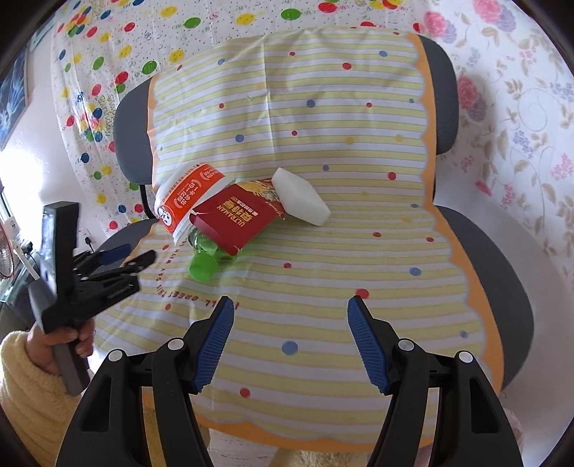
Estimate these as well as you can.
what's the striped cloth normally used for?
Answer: covering a table
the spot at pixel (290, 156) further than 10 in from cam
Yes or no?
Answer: Yes.
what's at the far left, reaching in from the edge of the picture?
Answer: it's someone's hand gripping a blurry black device.
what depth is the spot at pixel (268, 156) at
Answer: About 14.7 in.
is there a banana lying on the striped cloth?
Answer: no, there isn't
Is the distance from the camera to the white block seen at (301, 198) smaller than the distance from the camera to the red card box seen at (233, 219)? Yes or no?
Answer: No.
